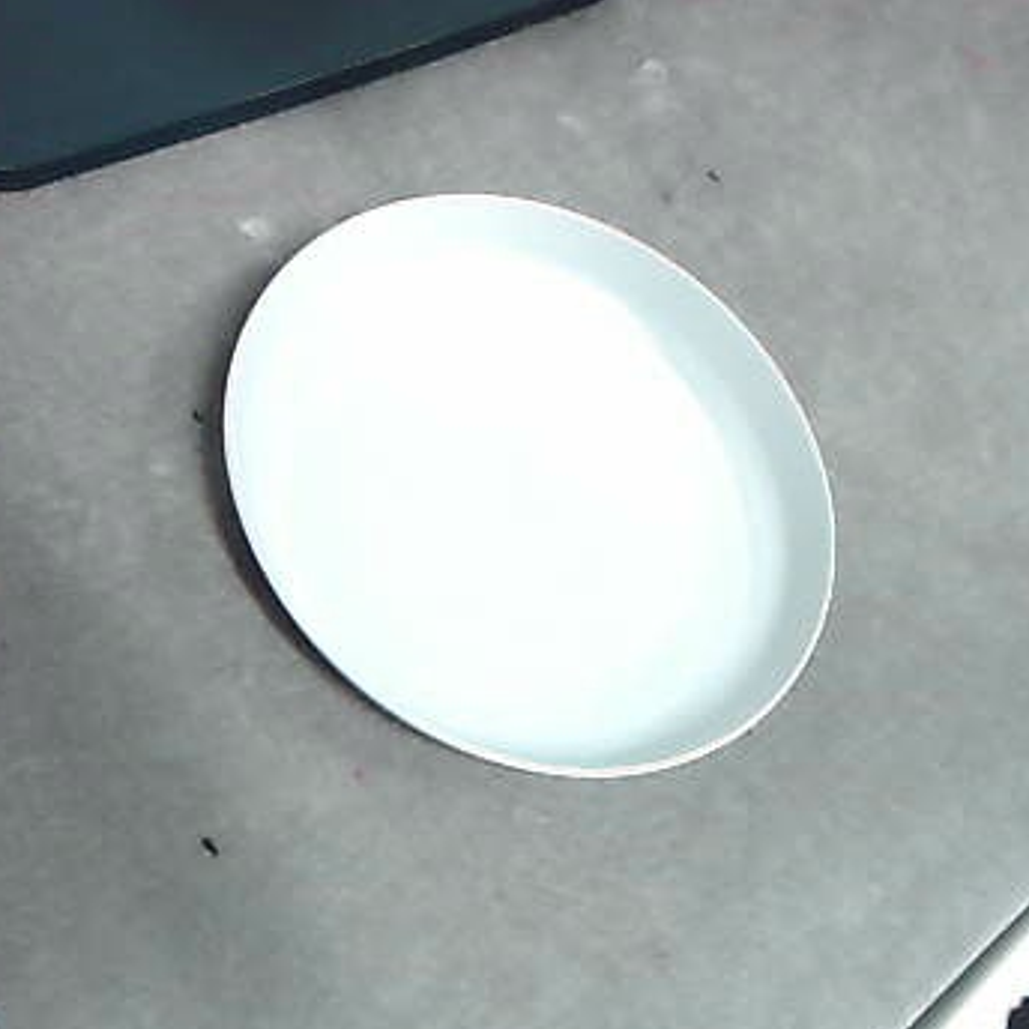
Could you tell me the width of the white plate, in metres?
0.187
